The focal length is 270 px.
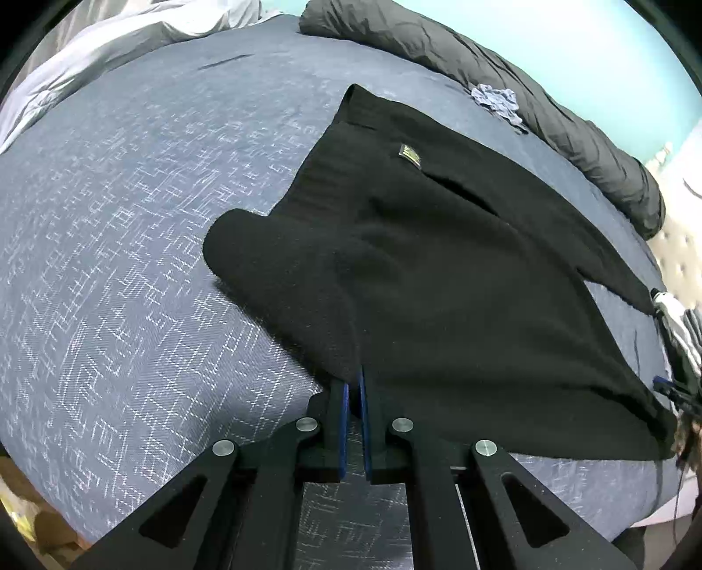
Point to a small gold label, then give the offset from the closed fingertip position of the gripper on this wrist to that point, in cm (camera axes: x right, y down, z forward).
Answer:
(410, 154), offset (5.7, -17.4, 10.3)

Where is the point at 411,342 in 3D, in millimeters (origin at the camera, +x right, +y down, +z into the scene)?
(33, 25, 145)

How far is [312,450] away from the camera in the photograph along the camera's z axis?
0.067m

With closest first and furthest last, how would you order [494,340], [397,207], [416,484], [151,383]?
[416,484], [151,383], [494,340], [397,207]

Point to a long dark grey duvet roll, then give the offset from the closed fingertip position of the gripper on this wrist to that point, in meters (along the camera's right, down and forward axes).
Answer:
[527,97], offset (0.616, -0.742, 0.467)

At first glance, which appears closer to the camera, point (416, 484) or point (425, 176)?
point (416, 484)

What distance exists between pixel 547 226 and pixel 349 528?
380mm

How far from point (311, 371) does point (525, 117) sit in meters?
1.035

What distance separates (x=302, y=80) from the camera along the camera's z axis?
1.053 feet

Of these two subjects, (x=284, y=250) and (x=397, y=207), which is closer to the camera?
(x=284, y=250)

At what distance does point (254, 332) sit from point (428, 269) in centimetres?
12.0

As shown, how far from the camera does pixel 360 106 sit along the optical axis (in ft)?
0.836

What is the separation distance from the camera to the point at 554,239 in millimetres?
269

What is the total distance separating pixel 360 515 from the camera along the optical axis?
0.105 m

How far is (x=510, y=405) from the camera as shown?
140 millimetres

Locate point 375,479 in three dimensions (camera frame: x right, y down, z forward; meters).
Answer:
(0.006, 0.048, 0.060)

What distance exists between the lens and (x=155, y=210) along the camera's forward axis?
147 mm

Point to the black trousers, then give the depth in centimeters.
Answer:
[439, 281], 17.8 centimeters

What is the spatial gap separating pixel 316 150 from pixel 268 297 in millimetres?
133

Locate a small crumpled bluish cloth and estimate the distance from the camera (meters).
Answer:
[498, 99], 0.585 meters

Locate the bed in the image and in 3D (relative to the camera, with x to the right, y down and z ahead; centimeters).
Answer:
[132,246], at (-14.2, -3.4, 13.0)

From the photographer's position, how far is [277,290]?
11.4cm
